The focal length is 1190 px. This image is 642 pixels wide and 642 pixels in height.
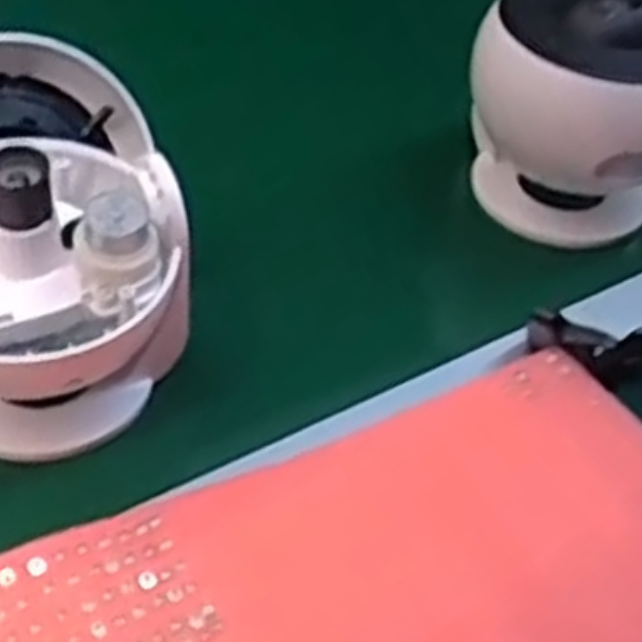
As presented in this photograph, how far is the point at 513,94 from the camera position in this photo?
0.561m

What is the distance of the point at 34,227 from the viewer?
444 millimetres

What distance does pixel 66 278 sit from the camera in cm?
46.1

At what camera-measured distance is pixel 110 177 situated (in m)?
0.506

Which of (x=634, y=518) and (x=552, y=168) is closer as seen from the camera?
(x=634, y=518)

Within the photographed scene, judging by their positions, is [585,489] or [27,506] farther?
[27,506]

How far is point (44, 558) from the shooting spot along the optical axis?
0.432 metres

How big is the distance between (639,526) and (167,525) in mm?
180

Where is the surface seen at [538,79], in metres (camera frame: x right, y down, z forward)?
(0.099, -0.110, 0.544)

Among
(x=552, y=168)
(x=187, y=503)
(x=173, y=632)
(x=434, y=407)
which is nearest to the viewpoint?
(x=173, y=632)

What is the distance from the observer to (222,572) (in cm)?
43.4

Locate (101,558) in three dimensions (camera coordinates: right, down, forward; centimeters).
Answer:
(-8.0, 8.6, 43.5)

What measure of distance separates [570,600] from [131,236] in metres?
0.212

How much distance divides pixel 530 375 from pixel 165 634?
19.9 centimetres

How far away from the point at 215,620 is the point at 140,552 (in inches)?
1.58

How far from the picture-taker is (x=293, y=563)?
1.448 ft

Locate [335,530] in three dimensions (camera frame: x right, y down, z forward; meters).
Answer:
(0.005, 0.079, 0.455)

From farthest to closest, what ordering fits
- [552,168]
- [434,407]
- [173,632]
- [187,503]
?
1. [552,168]
2. [434,407]
3. [187,503]
4. [173,632]

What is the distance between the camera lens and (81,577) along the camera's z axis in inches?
16.85

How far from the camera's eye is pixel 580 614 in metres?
0.435

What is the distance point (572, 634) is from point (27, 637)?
192 mm

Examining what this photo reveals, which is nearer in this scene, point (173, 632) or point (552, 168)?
point (173, 632)

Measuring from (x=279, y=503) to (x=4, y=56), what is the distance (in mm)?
266
